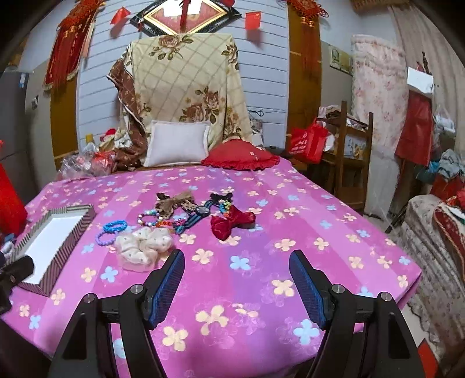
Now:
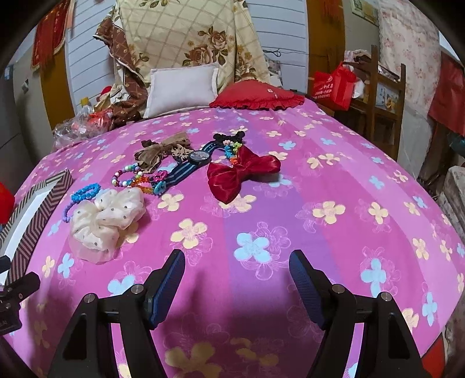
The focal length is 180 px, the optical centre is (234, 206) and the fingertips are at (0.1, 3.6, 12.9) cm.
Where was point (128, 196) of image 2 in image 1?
[160, 232]
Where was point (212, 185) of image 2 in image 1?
[214, 230]
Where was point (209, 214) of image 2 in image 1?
[213, 246]
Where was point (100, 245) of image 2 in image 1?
[146, 261]
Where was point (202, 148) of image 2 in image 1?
[203, 204]
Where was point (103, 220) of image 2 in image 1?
[150, 245]
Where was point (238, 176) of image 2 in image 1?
[230, 225]
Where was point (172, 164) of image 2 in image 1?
[183, 214]
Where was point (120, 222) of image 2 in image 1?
[161, 247]
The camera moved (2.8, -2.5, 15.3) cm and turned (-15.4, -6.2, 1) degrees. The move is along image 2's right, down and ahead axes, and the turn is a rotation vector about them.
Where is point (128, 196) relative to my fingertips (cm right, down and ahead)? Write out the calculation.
Same point in image 1: (160, 232)
Lens distortion: too large to triangulate
Depth by eye ≈ 20.1 cm
Right of the camera ≈ -13.5 cm
Down from the camera ≈ -1.3 cm
From the fingertips = (right, down, depth) - fingertips = (-13.5, -1.3, 20.1) - (0.1, 3.6, 12.9) = (-13.6, -4.9, 7.2) cm
Between the fingers? no
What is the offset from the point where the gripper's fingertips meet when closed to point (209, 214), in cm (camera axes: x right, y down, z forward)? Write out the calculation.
Same point in image 1: (213, 246)
Lens distortion: small
With the camera's turn undone = (213, 246) rotated by (15.4, 6.2, -1) degrees = (233, 197)
Shift in x = 233 - 209 = 24 px
Pixels from centre = 233 - 234 = -1 px
Depth = (focal length × move right - pixels from centre × move ahead) / shift = (180 × 2.8 - (-1) × 15.3) / 24 = (504 - (-15.3)) / 24 = 519.3 / 24 = 21.6 cm
Right of the camera = (x - centre x) × depth / focal length = (209 - 234) × 21.6 / 180 = -3.0 cm
Down from the camera = (y - centre y) × depth / focal length = (214 - 206) × 21.6 / 180 = 1.0 cm
From the fingertips = (right, down, depth) - fingertips = (-3.0, 1.0, 21.6) - (0.1, 3.6, 12.9) = (-3.1, -2.6, 8.7) cm
Between the fingers? no
